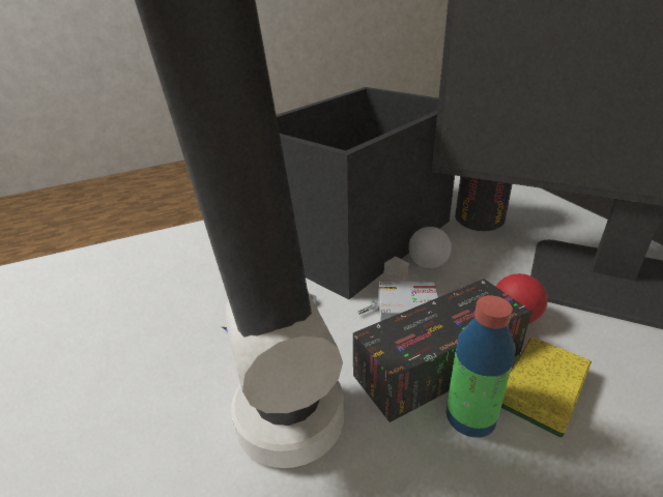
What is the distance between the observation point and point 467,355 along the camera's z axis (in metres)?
0.405

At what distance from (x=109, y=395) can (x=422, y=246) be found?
0.457 metres

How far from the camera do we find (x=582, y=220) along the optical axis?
82.3 centimetres

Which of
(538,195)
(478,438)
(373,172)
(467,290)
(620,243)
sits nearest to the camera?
(478,438)

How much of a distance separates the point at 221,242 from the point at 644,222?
22.78 inches

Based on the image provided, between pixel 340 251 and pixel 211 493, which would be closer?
pixel 211 493

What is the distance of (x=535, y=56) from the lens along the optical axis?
55.6cm

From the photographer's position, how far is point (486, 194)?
75.5cm

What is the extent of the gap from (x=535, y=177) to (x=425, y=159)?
6.21 inches

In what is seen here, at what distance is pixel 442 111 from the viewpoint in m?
0.640

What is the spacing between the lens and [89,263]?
2.457ft

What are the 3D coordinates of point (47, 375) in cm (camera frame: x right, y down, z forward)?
(-34.6, 15.4, 54.0)

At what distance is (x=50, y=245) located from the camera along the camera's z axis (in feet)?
6.893

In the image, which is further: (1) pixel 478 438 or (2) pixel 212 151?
(1) pixel 478 438

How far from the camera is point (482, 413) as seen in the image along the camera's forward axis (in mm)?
431

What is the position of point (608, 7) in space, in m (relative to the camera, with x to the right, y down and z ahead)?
(0.313, -0.272, 0.501)

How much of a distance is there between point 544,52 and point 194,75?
475mm
